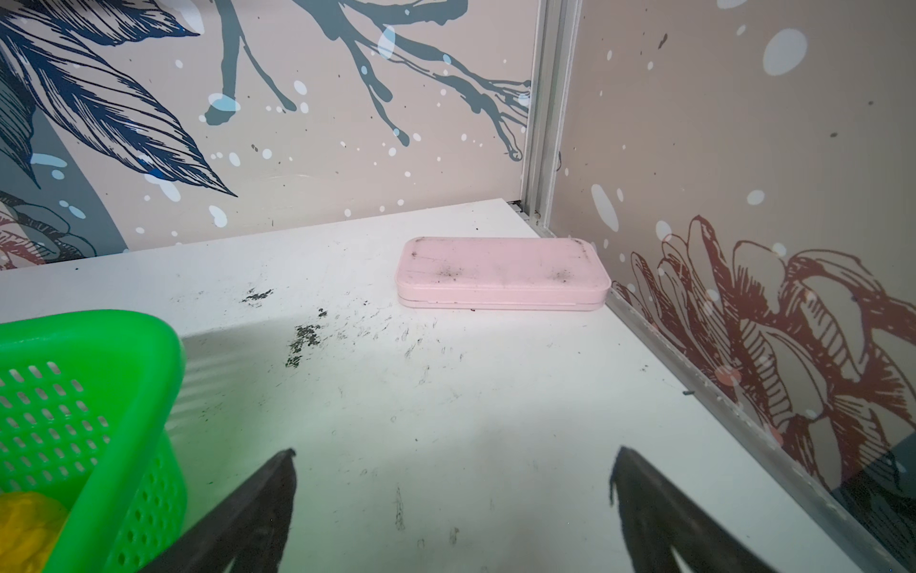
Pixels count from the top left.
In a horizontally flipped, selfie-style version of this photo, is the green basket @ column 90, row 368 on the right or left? Right
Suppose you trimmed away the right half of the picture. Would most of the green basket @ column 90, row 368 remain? Yes
